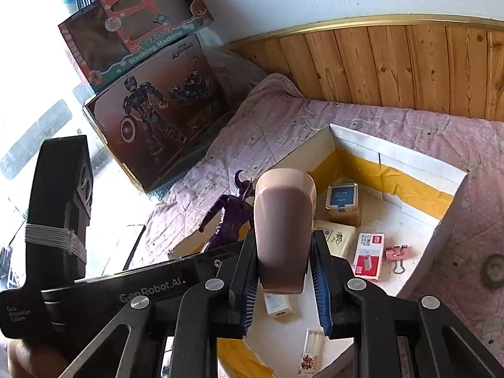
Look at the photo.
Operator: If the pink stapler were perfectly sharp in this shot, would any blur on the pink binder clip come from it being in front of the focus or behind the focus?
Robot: Behind the focus
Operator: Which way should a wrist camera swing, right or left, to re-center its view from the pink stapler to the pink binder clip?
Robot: Right
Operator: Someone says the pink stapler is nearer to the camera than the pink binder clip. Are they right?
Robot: Yes
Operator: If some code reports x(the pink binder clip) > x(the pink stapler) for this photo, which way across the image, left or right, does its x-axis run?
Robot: Right
